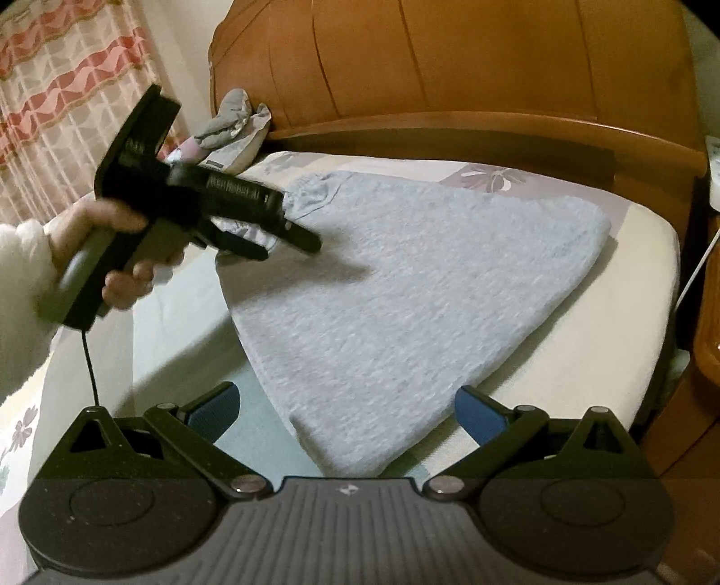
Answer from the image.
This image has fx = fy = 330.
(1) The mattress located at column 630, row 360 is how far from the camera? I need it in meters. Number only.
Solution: 0.143
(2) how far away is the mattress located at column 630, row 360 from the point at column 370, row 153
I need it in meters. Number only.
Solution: 0.535
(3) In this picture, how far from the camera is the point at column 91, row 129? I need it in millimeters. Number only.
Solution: 1529
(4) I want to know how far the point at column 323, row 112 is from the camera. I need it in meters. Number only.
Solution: 0.627
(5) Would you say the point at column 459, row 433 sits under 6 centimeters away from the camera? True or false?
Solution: false
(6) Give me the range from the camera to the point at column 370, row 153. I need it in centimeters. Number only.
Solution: 55.8
